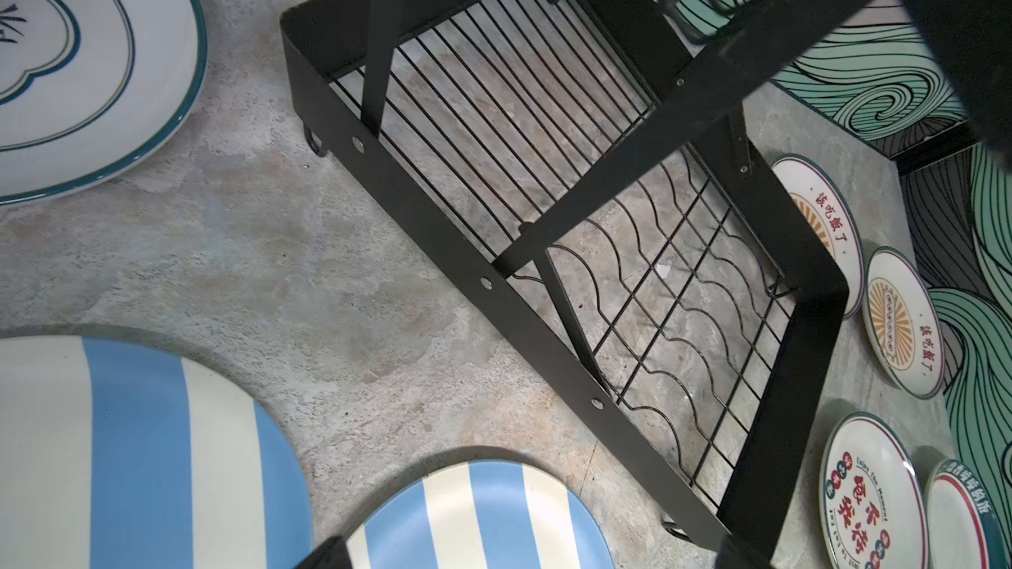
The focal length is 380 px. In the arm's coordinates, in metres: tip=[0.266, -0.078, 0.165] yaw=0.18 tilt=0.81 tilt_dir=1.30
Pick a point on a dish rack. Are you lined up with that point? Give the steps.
Dish rack: at (526, 118)
Where the gripper would land, going straight down: (422, 485)
Error right in the image ≈ 0.065 m
Error up in the image ≈ 0.263 m
Image right, in the arm's axes = (cos(yaw), sin(yaw)) = (cos(0.18), sin(0.18)) = (0.984, 0.179)
Image up, in the arm's axes = (-sin(yaw), cos(yaw)) = (-0.179, 0.984)
Move = error right × image right + error up × image up = 0.065 × (0.984, 0.179) + 0.263 × (-0.179, 0.984) = (0.017, 0.270) m
New position = tip + move = (0.266, -0.078) + (0.017, 0.270) = (0.283, 0.192) m
Length of the move = √(0.017² + 0.270²) = 0.271 m
Lined up (within 0.02 m)? 0.271 ≥ 0.02, so no
